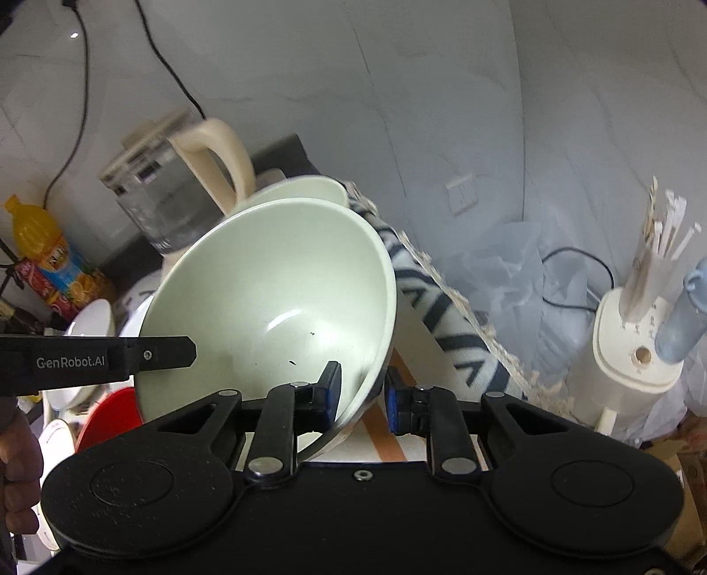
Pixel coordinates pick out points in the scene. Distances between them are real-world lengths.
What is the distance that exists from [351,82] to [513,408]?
0.587 m

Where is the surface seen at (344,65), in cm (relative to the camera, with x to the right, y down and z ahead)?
(-3.5, -39.4, 47.2)

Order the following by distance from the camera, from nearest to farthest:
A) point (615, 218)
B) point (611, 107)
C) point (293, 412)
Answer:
1. point (293, 412)
2. point (611, 107)
3. point (615, 218)

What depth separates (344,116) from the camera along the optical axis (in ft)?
1.769

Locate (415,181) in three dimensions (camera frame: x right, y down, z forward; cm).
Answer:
(11.4, -24.8, 70.1)

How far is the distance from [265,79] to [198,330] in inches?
17.79

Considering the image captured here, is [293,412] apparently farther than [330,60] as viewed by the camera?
No

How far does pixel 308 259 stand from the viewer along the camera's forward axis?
0.181 meters

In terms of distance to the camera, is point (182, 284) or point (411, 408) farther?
point (182, 284)

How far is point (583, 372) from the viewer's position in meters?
0.500

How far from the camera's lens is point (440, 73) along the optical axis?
1.798ft

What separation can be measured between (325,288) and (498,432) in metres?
0.132

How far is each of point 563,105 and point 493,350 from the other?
66.0cm

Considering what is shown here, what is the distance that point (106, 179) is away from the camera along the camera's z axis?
28.4 cm

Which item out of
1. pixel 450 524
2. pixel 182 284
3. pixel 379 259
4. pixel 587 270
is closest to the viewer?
pixel 450 524

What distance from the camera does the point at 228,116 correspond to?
44.9 centimetres

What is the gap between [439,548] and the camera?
0.120ft

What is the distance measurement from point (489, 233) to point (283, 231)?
86.1cm

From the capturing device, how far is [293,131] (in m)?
0.518

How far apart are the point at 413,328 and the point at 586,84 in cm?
64.7

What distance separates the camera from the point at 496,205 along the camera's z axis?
0.868 metres

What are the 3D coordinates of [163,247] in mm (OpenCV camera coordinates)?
(-259, -57, 363)
